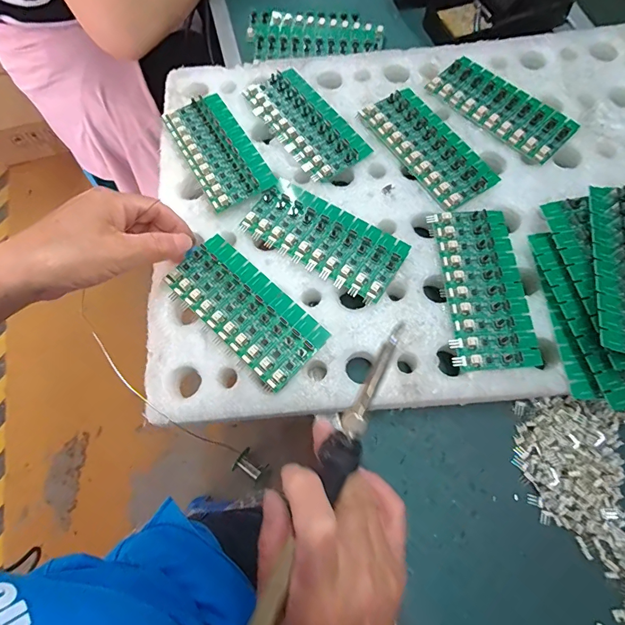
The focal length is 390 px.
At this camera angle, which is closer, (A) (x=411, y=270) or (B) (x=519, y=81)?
(A) (x=411, y=270)

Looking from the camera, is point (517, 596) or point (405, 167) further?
point (405, 167)

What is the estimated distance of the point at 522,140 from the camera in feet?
1.194

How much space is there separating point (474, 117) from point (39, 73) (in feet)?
2.252

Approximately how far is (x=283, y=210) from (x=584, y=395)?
280 millimetres

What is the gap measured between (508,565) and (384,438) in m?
0.122

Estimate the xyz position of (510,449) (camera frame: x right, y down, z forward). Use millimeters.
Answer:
(156, 108, 310)

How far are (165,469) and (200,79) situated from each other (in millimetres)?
920

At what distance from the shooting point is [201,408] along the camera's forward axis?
301 millimetres

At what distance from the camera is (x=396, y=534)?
0.228 metres

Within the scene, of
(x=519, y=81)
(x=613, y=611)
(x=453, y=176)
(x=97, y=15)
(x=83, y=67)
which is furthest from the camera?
(x=83, y=67)

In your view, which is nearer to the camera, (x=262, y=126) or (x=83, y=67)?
(x=262, y=126)

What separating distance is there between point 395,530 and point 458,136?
34.3 centimetres

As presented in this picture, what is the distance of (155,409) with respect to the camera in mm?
302

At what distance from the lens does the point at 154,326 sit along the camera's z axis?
0.325 m

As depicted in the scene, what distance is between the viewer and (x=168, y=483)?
3.289ft

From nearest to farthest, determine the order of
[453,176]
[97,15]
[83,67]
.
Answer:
[453,176] < [97,15] < [83,67]

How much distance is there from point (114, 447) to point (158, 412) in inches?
35.60

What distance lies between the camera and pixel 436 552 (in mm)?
290

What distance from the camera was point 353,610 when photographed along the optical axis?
187 millimetres

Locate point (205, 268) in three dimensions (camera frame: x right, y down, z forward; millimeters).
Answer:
(-91, -38, 336)

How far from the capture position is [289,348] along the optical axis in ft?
1.012

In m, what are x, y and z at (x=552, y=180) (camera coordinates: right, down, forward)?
(0.218, -0.119, 0.358)
